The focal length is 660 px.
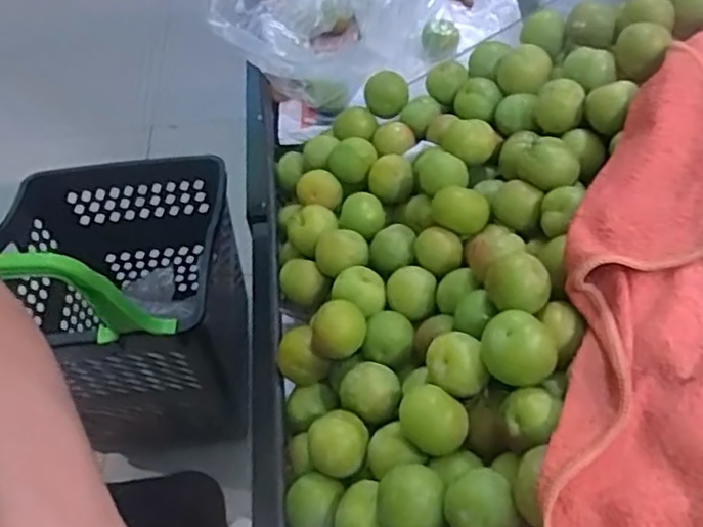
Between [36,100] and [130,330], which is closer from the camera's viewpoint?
[130,330]

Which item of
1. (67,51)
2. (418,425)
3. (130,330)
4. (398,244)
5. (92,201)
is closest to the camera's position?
(418,425)

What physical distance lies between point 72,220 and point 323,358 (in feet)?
3.32

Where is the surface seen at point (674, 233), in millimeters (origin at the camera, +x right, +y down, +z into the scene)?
(192, -18, 391)

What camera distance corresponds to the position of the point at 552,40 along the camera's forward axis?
0.55 metres

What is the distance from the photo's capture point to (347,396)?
0.43 m

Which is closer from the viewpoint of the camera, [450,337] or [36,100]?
[450,337]

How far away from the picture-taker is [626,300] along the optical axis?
38.1cm

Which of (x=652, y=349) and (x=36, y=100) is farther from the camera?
(x=36, y=100)

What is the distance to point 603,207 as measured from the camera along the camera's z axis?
411 millimetres

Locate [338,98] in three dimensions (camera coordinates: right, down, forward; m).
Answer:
(-0.013, -0.158, 0.629)

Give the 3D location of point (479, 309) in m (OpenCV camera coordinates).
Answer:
(0.082, 0.029, 0.424)

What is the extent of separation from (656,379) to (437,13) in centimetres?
45.8

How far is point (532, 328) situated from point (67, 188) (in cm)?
109.0

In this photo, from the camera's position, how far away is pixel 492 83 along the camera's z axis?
1.755ft

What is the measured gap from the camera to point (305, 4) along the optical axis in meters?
0.70

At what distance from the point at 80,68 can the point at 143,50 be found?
0.779 ft

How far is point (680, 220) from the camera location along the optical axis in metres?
0.39

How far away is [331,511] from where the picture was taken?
0.41 m

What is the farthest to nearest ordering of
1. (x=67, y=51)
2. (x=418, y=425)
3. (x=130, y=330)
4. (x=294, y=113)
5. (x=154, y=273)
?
(x=67, y=51) → (x=154, y=273) → (x=130, y=330) → (x=294, y=113) → (x=418, y=425)

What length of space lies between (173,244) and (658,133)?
113.0cm

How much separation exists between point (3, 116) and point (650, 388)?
2.60m

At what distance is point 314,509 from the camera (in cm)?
41.4
